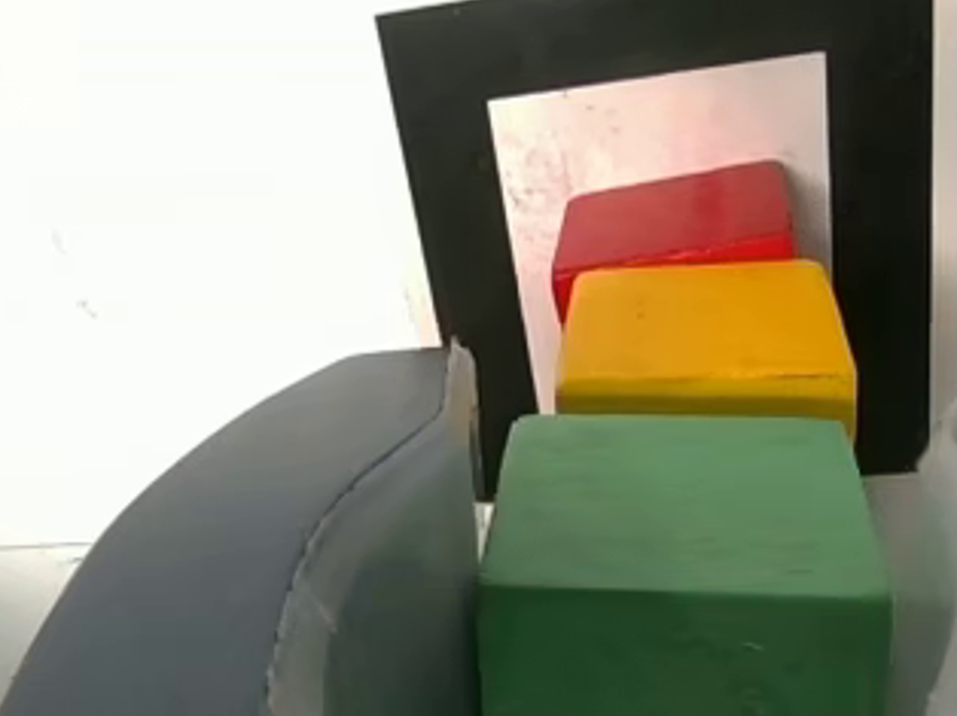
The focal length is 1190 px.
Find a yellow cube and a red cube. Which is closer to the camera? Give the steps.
Yellow cube: pixel (662, 339), depth ~ 16.8 cm
Red cube: pixel (729, 211), depth ~ 20.3 cm
Depths: 16.8 < 20.3
Answer: yellow cube
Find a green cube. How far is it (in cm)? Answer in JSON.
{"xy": [647, 690], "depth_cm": 11.7}
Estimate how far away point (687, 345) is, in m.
0.166
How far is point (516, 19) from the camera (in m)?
0.215
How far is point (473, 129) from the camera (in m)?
0.226
